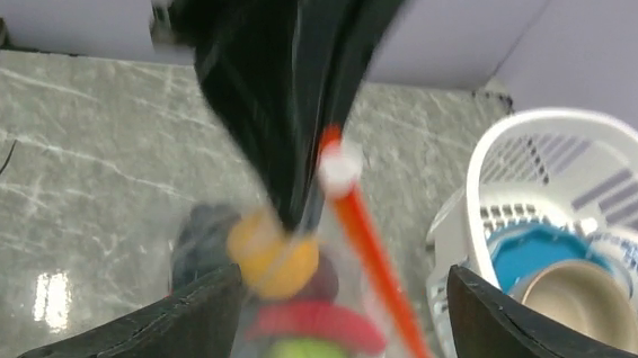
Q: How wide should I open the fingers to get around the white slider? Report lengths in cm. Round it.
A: Somewhere near 2 centimetres.
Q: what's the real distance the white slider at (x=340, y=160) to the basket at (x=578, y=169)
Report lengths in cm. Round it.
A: ~54 centimetres
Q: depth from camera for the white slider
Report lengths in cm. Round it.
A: 18 centimetres from the camera.
